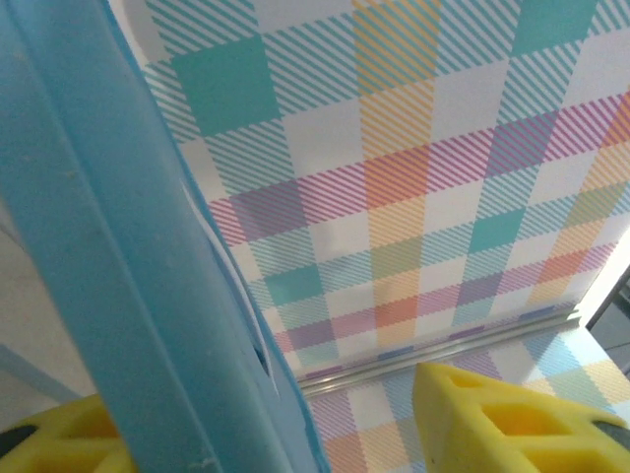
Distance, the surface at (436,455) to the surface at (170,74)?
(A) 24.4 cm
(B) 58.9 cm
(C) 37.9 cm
C

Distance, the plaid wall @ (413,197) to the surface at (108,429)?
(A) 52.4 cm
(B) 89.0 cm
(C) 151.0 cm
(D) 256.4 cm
A

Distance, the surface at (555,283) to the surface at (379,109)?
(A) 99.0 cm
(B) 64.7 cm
B

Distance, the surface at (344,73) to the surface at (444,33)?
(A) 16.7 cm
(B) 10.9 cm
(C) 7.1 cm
B

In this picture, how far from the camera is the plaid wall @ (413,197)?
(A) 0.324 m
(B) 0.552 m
B

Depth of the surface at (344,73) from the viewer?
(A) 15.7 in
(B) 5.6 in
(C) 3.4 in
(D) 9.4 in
A

